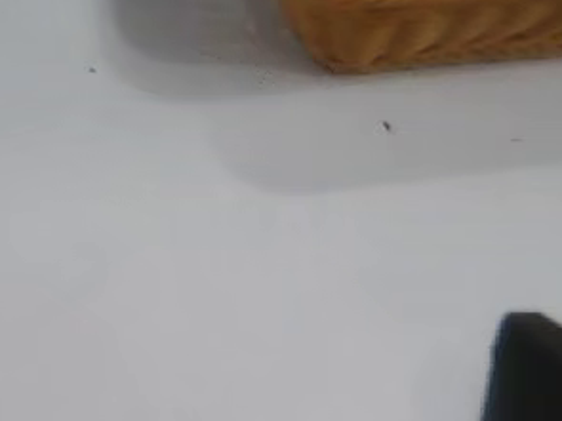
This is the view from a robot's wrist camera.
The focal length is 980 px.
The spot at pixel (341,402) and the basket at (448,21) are 155 mm apart.
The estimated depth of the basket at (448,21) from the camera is 398 mm.
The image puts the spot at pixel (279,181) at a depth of 404 mm.
